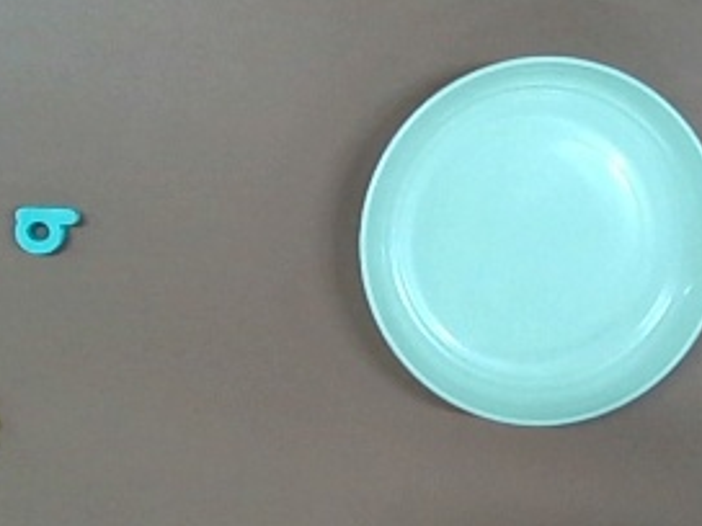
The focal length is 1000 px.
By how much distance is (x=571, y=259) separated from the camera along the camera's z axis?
0.547 m

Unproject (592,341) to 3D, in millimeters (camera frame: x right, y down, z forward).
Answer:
(136, 44, 551)

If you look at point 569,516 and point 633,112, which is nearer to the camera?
point 633,112

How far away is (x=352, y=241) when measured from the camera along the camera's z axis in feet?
1.813

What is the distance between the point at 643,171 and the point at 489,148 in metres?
0.086

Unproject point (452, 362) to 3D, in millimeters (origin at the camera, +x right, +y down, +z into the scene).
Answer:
(57, 55, 549)

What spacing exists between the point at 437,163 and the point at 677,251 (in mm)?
141

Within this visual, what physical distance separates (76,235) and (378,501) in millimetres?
223

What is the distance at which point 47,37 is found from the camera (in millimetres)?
542

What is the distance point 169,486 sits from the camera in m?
0.570

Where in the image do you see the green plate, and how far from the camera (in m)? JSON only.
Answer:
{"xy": [545, 238], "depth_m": 0.546}

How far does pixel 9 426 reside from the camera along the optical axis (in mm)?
566

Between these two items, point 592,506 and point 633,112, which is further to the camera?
point 592,506

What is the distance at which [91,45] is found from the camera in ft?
1.777

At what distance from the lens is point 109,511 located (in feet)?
1.877

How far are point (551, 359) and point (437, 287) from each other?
0.076 m

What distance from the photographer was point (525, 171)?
1.776ft
